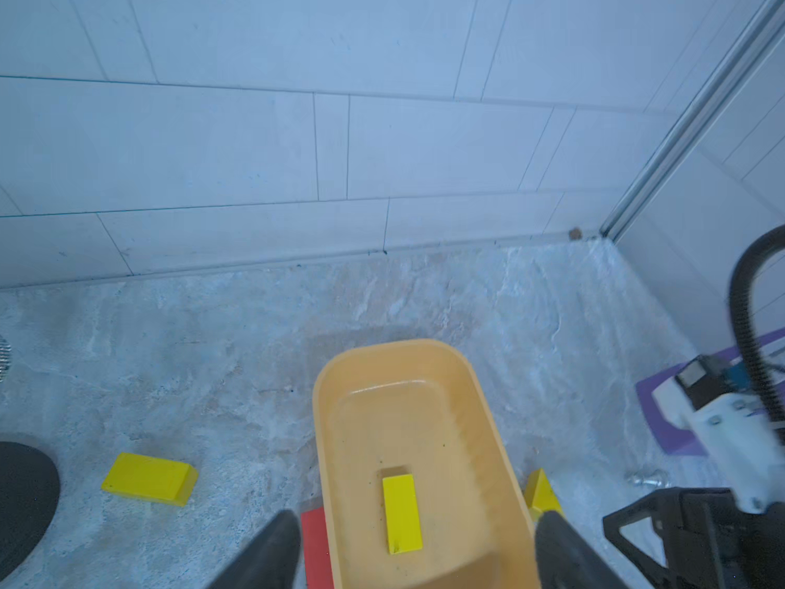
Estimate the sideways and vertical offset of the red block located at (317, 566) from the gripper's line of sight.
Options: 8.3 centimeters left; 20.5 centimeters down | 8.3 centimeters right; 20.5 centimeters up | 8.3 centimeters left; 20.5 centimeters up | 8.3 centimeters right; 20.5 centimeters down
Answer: 8.3 centimeters left; 20.5 centimeters down
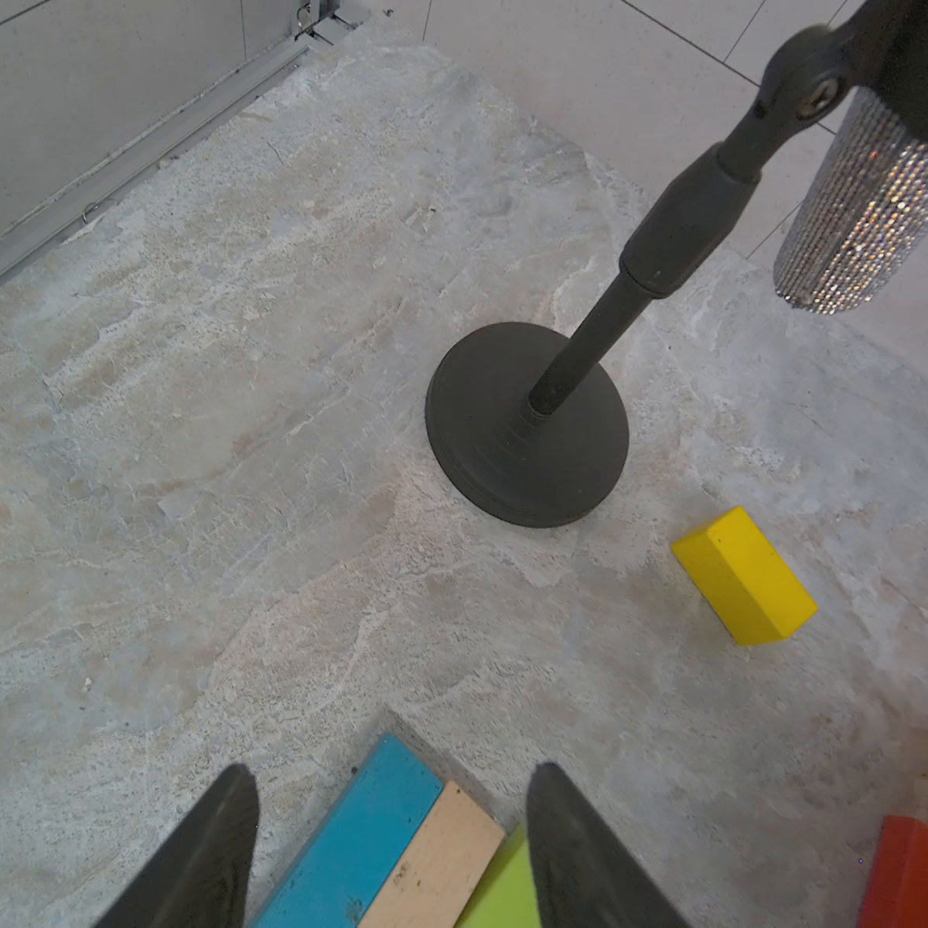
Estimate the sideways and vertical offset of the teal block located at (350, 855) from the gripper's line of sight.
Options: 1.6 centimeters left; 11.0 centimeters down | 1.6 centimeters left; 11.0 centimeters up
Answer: 1.6 centimeters left; 11.0 centimeters down
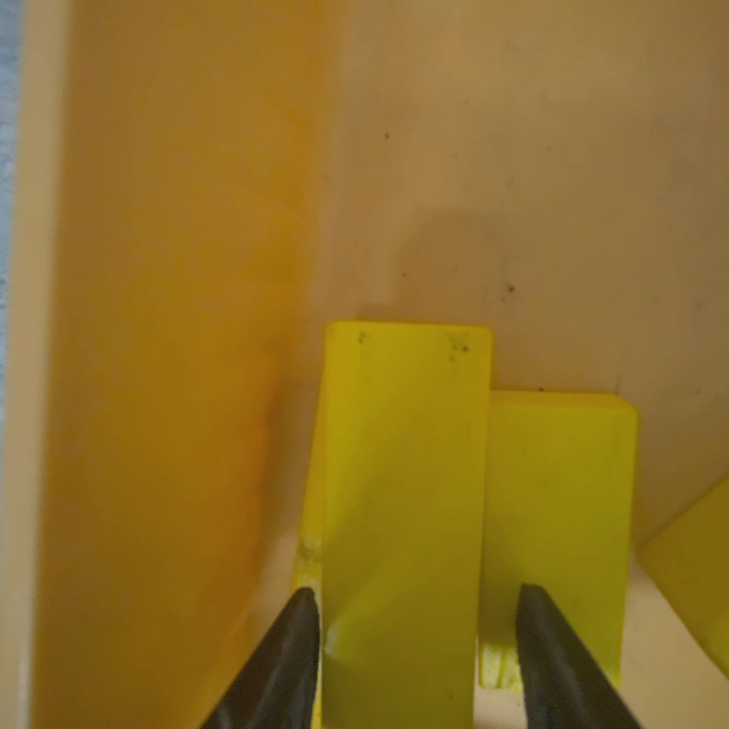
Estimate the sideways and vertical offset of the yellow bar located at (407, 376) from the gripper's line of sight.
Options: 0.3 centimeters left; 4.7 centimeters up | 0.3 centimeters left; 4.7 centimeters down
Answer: 0.3 centimeters left; 4.7 centimeters up
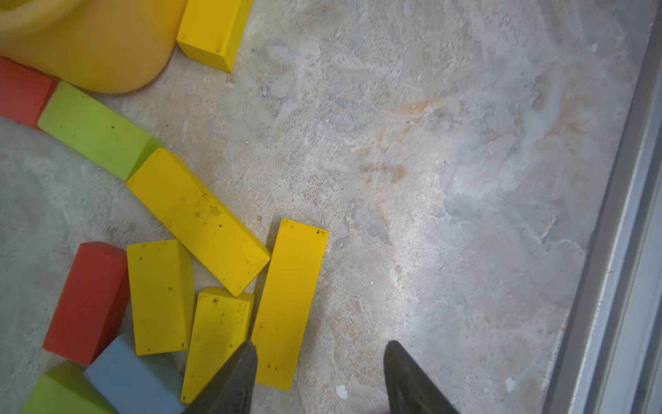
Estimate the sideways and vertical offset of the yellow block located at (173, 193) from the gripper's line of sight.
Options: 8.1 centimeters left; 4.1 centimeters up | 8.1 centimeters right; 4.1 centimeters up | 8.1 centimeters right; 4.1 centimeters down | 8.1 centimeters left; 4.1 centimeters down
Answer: 8.1 centimeters left; 4.1 centimeters up
